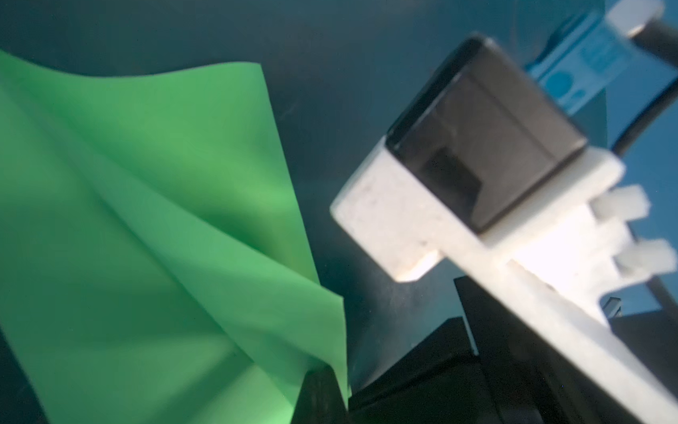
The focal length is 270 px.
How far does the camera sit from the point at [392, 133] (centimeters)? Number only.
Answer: 6.2
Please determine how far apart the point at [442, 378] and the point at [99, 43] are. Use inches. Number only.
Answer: 6.2
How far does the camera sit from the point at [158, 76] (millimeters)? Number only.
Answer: 86
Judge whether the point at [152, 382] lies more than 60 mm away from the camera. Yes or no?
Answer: yes
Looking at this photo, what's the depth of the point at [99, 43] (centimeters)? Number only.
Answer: 7.7
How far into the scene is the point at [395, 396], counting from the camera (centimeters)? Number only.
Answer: 11.0
